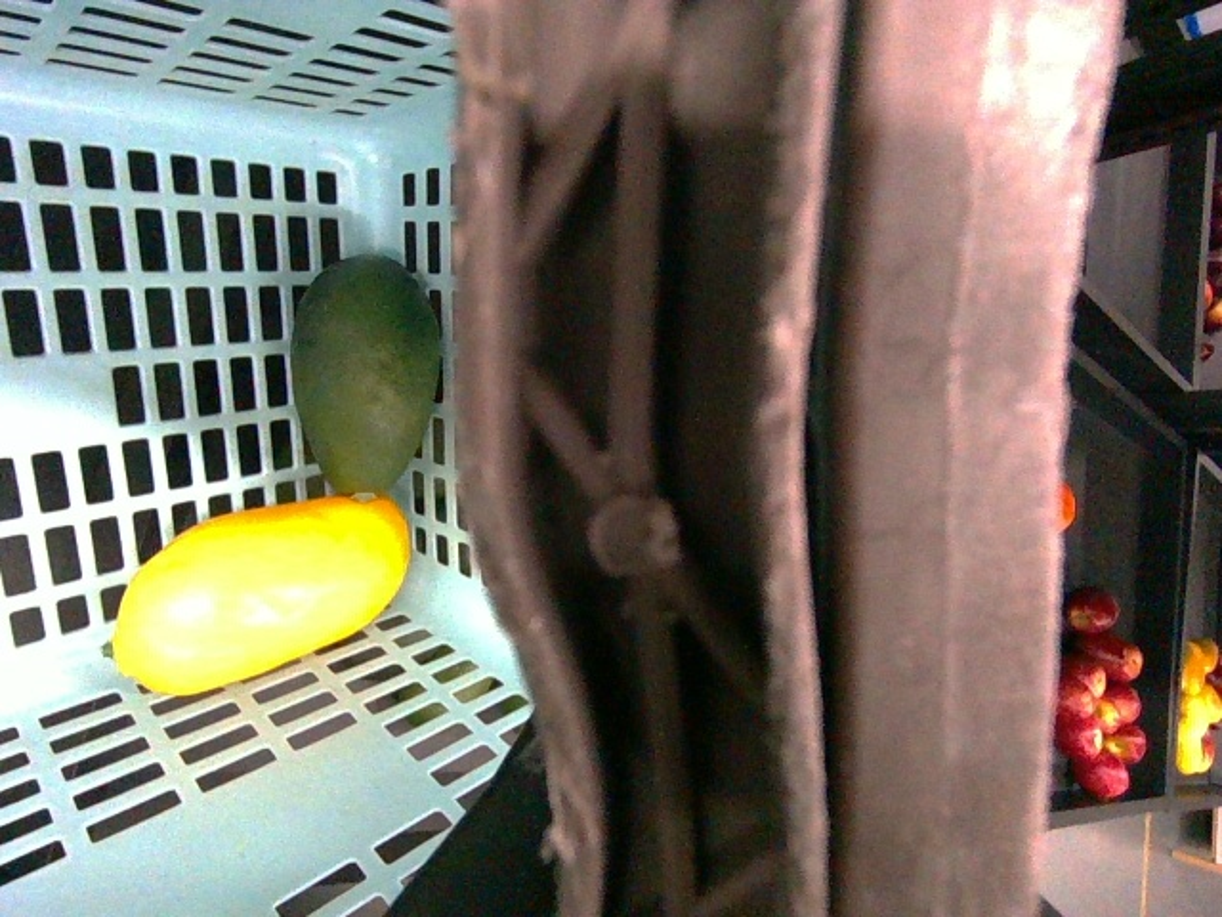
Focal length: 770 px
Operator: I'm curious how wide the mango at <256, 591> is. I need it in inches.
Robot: 2.3 inches.
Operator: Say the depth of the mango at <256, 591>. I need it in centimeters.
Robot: 26.4 centimeters.
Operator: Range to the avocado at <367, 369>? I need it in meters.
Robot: 0.265 meters.
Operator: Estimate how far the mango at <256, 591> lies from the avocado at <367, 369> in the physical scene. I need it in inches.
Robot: 3.4 inches.
